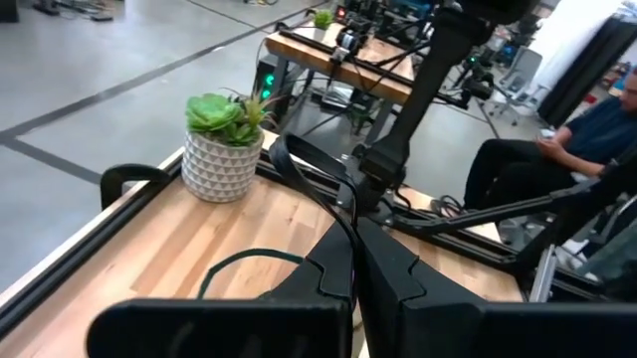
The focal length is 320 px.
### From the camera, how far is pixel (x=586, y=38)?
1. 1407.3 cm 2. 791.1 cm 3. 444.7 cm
3.

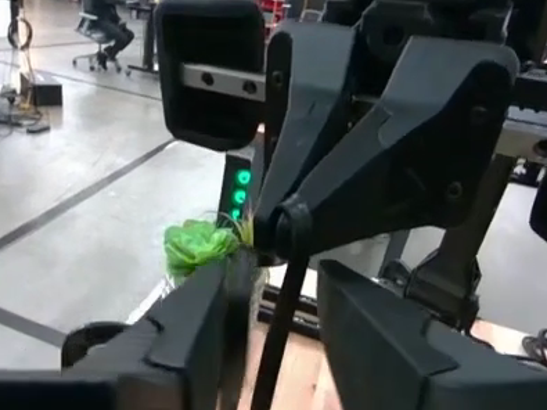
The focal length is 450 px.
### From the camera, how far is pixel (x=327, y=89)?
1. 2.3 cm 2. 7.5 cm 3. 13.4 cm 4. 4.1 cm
3.

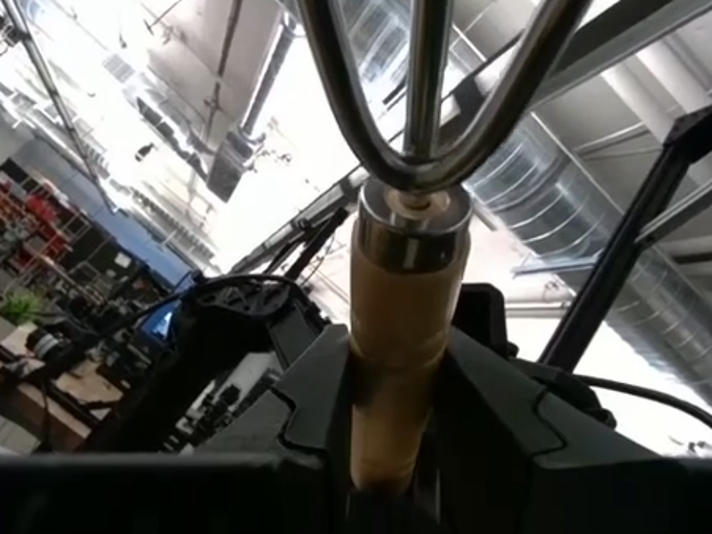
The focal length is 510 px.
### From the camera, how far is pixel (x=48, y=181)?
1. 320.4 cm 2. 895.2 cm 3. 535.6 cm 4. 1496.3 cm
3.

